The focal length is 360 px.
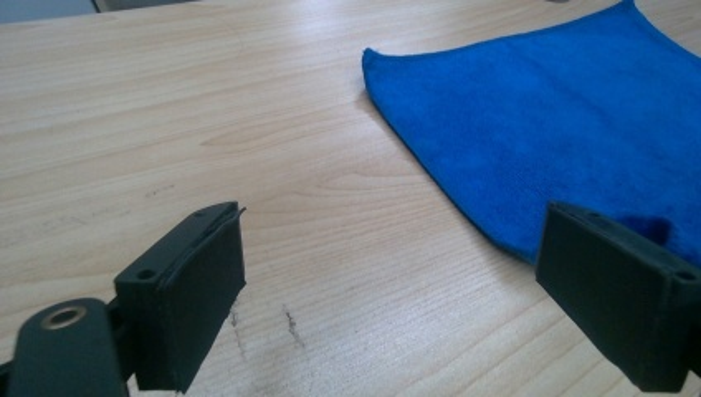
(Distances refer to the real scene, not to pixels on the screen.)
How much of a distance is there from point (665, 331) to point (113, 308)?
98 millimetres

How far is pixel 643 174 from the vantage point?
214 mm

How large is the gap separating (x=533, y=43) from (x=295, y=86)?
21.3 centimetres

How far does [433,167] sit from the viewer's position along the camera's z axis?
20.4cm

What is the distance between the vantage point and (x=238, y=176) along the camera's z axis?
0.192 m

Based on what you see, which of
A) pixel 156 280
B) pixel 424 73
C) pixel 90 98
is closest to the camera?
pixel 156 280

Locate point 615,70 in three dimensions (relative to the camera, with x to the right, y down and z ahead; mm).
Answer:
(216, -105, 291)

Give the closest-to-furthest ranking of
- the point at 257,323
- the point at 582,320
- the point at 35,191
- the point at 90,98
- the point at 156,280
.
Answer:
the point at 156,280 → the point at 582,320 → the point at 257,323 → the point at 35,191 → the point at 90,98

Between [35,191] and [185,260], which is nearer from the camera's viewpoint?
[185,260]

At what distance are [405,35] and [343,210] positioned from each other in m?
0.193

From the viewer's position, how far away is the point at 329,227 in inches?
6.95

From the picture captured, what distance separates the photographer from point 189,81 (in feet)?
0.786

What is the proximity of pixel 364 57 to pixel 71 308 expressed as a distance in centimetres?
23.0

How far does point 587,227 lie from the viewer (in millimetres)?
81

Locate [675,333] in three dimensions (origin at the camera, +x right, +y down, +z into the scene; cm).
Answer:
(5.7, 2.4, 6.3)

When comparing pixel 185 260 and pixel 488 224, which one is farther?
pixel 488 224

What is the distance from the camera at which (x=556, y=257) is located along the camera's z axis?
0.091 m

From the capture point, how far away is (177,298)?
0.213 ft

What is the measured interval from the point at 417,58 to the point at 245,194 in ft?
0.573

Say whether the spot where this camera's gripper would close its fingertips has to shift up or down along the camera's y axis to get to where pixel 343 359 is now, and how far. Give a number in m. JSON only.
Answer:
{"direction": "down", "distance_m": 0.055}

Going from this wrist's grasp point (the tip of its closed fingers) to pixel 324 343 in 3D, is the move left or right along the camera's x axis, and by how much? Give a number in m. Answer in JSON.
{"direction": "left", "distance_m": 0.020}

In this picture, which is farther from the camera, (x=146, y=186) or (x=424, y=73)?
(x=424, y=73)

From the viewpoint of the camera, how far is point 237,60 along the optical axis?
260 mm

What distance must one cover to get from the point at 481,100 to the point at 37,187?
26.5 cm

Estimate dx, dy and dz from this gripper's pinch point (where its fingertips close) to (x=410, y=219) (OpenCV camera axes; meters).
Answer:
(0.021, 0.003, 0.070)

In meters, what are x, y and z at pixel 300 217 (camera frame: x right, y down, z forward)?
(-0.025, 0.009, 0.178)

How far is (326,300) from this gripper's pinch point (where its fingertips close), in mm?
57
